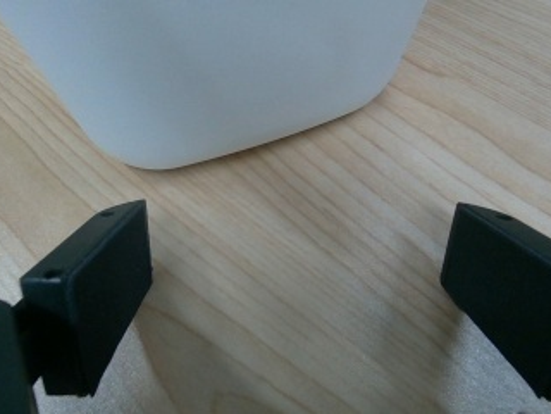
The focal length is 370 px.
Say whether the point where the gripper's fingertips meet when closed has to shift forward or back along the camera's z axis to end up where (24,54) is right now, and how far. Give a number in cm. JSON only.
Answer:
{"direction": "forward", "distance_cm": 2.7}

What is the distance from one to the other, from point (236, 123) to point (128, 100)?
30 millimetres

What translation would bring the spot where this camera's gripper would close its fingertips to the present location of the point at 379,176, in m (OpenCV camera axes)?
(0.029, -0.018, 0.005)

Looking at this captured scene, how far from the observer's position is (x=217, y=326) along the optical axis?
0.095m

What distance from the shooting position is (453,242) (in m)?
0.088

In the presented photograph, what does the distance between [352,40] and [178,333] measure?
87 mm

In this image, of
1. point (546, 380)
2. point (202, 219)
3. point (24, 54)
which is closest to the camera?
point (546, 380)

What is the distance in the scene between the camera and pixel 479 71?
0.463ft

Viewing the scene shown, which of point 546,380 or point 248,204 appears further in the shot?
point 248,204

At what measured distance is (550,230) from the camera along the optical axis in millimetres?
111

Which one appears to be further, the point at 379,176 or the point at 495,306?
the point at 379,176

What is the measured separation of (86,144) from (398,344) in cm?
11.1

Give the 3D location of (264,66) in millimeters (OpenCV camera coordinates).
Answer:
(-3, -34, 90)

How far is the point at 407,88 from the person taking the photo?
0.447 feet

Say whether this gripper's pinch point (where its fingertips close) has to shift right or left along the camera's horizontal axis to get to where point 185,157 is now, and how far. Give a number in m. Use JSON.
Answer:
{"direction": "left", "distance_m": 0.030}

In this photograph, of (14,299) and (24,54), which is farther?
(24,54)

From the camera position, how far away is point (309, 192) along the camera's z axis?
0.115 meters

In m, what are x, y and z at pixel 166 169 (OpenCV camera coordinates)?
(-0.033, -0.011, 0.110)

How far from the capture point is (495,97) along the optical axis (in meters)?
0.135

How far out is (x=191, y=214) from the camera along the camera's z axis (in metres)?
0.110

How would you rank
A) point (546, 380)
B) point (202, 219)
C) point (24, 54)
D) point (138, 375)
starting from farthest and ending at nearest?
point (24, 54)
point (202, 219)
point (138, 375)
point (546, 380)

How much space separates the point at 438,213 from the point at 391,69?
4.6cm

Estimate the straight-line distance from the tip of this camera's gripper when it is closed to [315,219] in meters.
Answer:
0.009

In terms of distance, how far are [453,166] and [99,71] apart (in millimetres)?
104

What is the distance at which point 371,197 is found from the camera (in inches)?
4.51

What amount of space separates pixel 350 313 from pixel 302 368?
0.062 feet

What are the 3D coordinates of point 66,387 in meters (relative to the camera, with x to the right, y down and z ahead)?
(-0.036, 0.031, 0.062)
